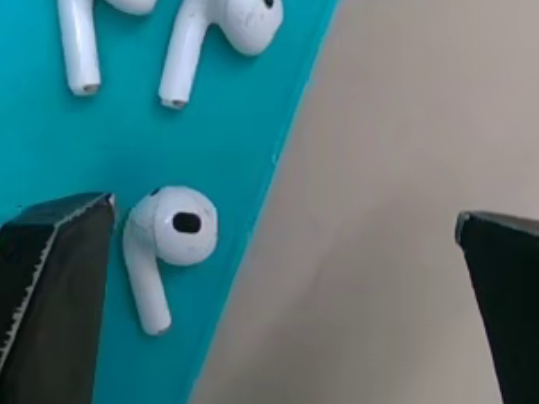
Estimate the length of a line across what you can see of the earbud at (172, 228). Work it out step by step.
True size: about 2.4 cm
Opposite edges: (134, 294), (195, 191)
Size in the image = sqrt((195 - 134)^2 + (294 - 191)^2) = 120 px
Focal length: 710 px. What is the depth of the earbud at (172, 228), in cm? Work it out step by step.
Depth = focal length * true size / size in the image = 710 * 2.4 / 120 = 14.2 cm
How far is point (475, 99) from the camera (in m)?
0.147
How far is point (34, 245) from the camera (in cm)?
7.5
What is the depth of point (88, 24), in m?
0.129
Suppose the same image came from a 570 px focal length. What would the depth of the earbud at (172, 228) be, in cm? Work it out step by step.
Depth = focal length * true size / size in the image = 570 * 2.4 / 120 = 11.4 cm
